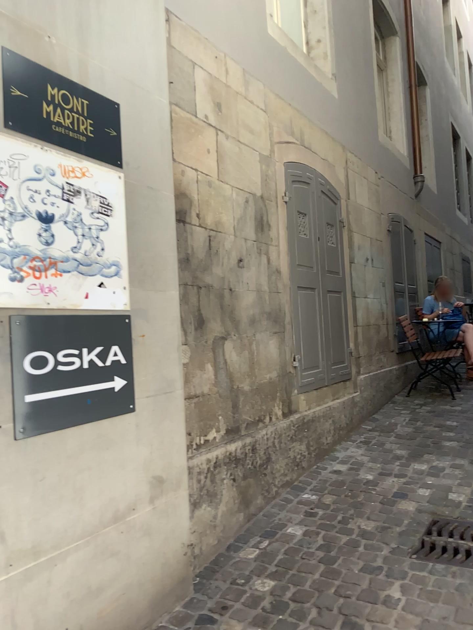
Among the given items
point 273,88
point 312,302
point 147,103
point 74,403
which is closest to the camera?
point 74,403

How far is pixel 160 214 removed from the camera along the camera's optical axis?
2.41 metres

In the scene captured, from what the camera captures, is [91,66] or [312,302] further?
[312,302]

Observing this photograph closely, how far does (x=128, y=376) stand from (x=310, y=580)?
126 cm

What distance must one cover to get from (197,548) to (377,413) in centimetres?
286

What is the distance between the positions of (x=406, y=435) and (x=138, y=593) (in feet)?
9.21

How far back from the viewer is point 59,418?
1.83 m

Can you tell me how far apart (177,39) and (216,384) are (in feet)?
6.03

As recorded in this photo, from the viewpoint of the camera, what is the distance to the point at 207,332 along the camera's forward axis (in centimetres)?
284

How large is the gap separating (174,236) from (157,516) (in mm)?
1293

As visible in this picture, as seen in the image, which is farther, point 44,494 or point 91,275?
point 91,275

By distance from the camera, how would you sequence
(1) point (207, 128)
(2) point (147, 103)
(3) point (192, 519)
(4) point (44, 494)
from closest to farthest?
1. (4) point (44, 494)
2. (2) point (147, 103)
3. (3) point (192, 519)
4. (1) point (207, 128)

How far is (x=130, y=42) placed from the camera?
2.30m

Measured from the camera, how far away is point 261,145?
11.5ft

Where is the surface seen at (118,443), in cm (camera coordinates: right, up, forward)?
(-47, -51, 207)

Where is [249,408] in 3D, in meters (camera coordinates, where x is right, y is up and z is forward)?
(0.07, -0.58, 3.16)

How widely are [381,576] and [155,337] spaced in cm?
149

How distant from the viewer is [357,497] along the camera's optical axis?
3215mm

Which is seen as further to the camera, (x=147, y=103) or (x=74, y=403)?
(x=147, y=103)

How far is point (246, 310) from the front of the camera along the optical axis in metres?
3.21

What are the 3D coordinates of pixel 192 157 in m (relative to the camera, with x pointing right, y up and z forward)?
(-0.24, 0.84, 2.82)

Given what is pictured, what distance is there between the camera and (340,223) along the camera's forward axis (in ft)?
15.2

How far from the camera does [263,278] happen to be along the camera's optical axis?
3.43m
